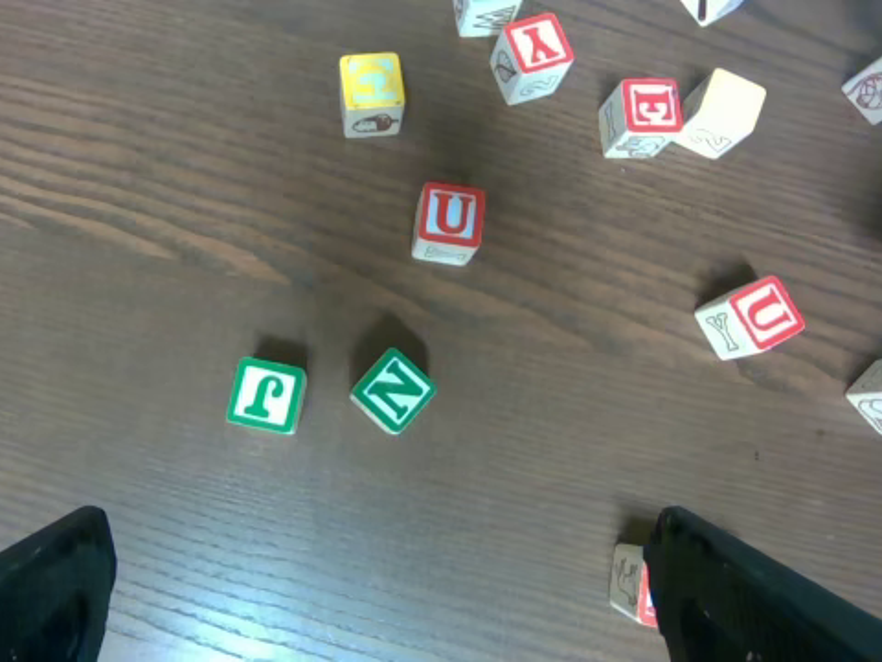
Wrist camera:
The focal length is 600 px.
* **the cube seen at (368, 72) breadth:** 3.0 cm
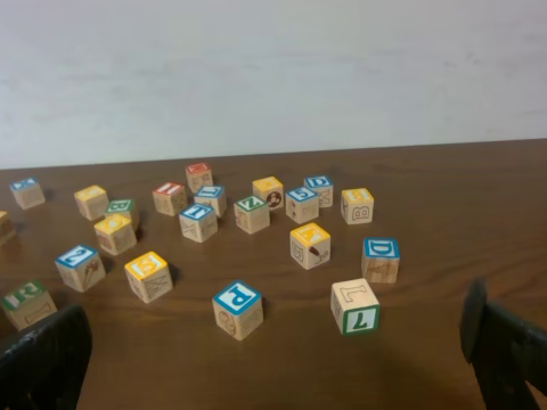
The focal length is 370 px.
* **the block seen at (237, 301) breadth:** 4.1 cm
